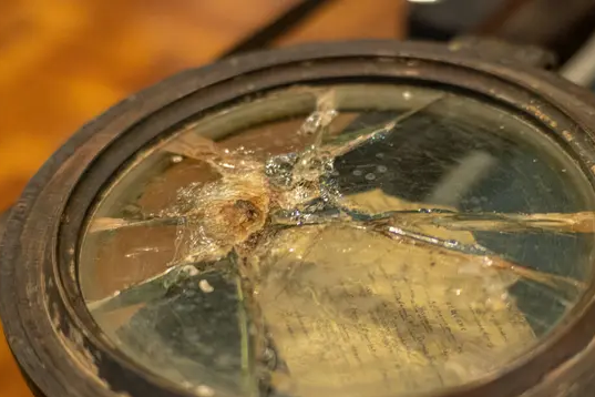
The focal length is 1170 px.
### For this image, determine the depth of the aged paper. Give it in millimetres.
495 mm

### Along the viewing direction, how far away is the glass cover in millimetres?
524 mm

